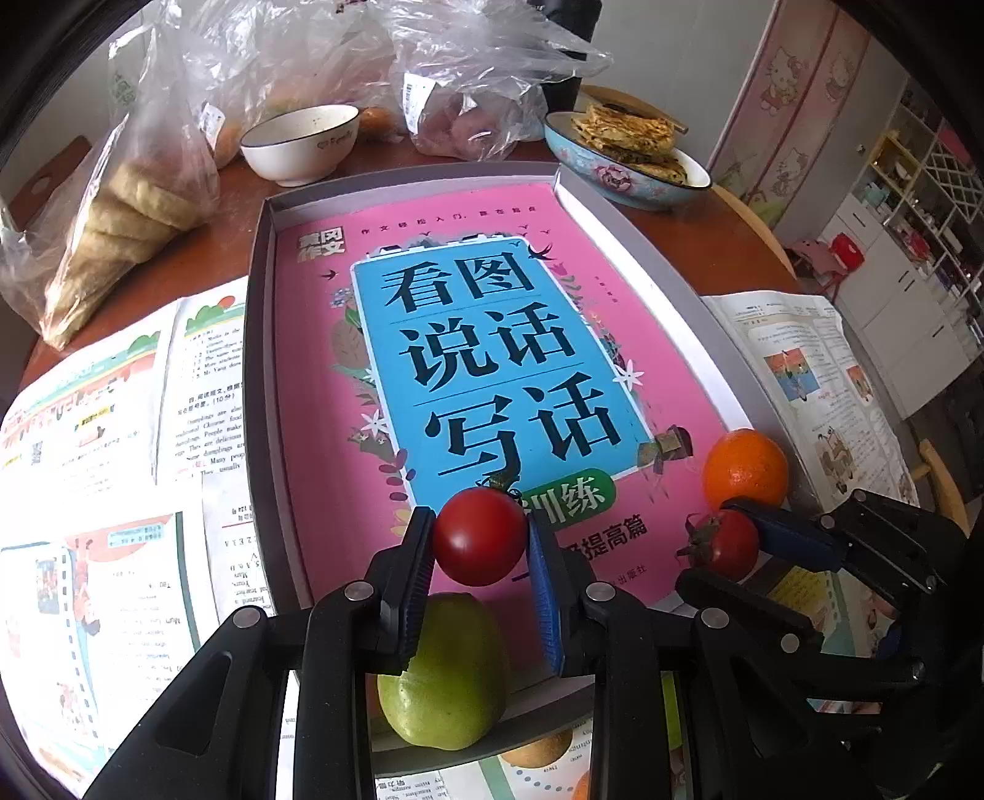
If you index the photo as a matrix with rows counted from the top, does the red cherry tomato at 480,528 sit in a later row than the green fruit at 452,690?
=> no
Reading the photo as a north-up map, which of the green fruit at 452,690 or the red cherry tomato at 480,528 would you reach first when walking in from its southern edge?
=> the green fruit
